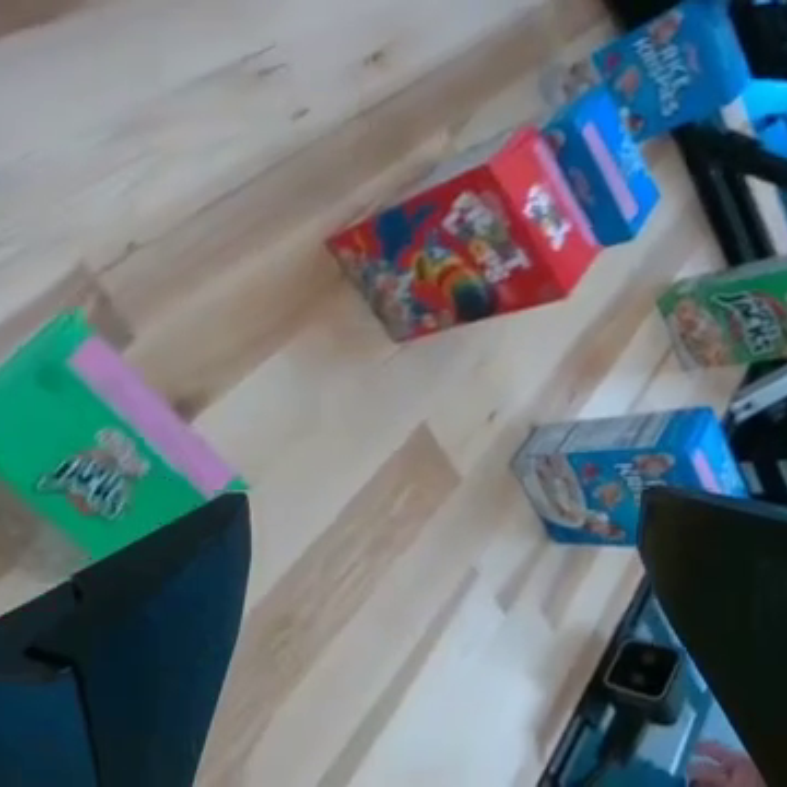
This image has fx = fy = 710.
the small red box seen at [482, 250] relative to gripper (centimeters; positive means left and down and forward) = (-3.8, -0.8, +24.2)
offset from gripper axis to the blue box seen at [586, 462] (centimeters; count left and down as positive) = (-11.6, +12.8)
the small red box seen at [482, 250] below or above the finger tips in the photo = above
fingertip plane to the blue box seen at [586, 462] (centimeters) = 29.9
